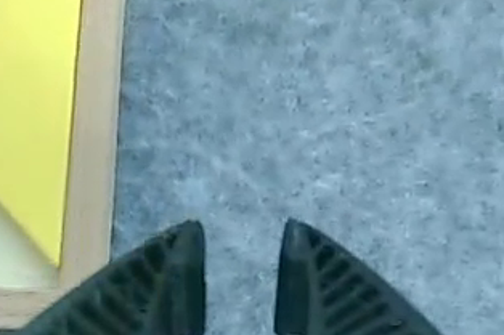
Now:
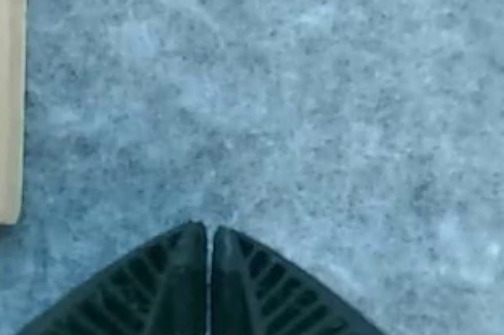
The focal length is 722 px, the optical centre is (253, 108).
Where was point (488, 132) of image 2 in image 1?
[452, 275]
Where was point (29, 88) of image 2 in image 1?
[115, 226]
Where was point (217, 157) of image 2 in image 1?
[253, 286]
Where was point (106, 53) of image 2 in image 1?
[172, 201]
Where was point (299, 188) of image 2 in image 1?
hidden
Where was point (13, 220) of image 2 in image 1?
hidden
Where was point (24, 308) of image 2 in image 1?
out of view
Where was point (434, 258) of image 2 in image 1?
out of view
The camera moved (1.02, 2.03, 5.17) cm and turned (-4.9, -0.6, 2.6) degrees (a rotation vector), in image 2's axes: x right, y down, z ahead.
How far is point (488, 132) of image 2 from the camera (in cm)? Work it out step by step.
Same point in image 1: (452, 275)
Lens distortion: small
With the camera's turn undone = (452, 275) rotated by (4.9, 0.6, -2.6) degrees = (463, 202)
Disparity in y = 202 - 132 = 70 px
Pixels from centre = 202 - 108 = 94 px
Depth = (focal length * move down - pixels from centre * move ahead) / disparity = (722 * 2.03 - 94 * 5.17) / 70 = (1465.66 - 485.98) / 70 = 979.68 / 70 = 14.0 cm
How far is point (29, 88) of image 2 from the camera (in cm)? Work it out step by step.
Same point in image 1: (115, 226)
Lens distortion: small
With the camera's turn undone = (115, 226) rotated by (4.9, 0.6, -2.6) degrees = (128, 169)
Disparity in x = 128 - 29 = 99 px
Pixels from centre = 128 - 253 = -125 px
Depth = (focal length * move right - pixels from centre * move ahead) / disparity = (722 * 1.02 - (-125) * 5.17) / 99 = (736.44 - (-646.25)) / 99 = 1382.69 / 99 = 14.0 cm
